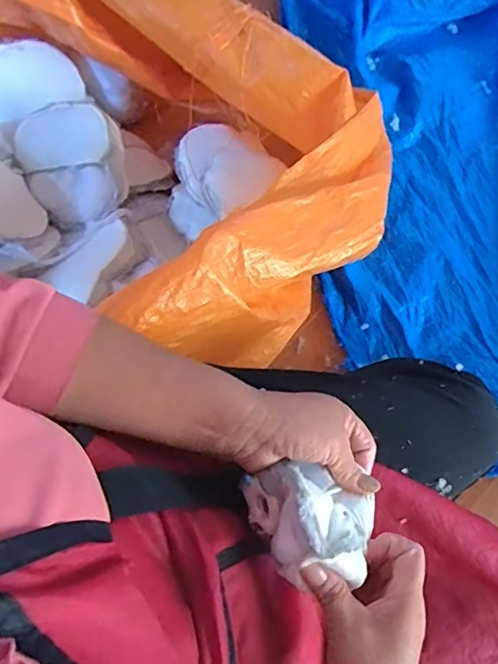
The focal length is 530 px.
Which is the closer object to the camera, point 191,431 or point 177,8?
point 191,431

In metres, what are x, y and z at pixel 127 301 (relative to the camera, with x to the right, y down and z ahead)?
(-0.104, -0.023, 0.538)

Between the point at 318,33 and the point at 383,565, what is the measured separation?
104.4 centimetres

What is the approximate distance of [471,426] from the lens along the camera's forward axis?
18.86 inches

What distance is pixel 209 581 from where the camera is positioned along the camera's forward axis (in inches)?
12.81

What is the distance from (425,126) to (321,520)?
0.864 m

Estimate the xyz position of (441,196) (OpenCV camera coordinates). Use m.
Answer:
(0.363, -0.246, 0.948)

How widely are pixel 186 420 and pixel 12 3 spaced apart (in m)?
0.672

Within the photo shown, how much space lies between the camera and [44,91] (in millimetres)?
893

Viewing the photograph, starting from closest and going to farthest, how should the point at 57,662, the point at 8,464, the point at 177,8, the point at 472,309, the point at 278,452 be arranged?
the point at 57,662 → the point at 8,464 → the point at 278,452 → the point at 177,8 → the point at 472,309

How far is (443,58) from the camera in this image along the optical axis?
1.035m

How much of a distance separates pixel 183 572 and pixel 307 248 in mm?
399

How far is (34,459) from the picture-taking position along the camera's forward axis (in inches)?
10.75

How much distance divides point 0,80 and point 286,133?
1.404ft

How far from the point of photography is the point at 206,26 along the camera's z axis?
2.417ft

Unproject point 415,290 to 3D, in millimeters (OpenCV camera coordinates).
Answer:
(294, -67, 884)

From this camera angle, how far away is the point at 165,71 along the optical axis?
0.894 m

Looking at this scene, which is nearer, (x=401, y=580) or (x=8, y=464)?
(x=8, y=464)

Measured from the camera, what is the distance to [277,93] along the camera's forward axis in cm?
76.2

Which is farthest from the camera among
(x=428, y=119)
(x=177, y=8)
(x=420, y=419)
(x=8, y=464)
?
(x=428, y=119)

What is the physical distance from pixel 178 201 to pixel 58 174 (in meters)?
0.163

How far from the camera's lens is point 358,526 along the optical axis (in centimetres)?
37.1

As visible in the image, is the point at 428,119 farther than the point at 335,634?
Yes
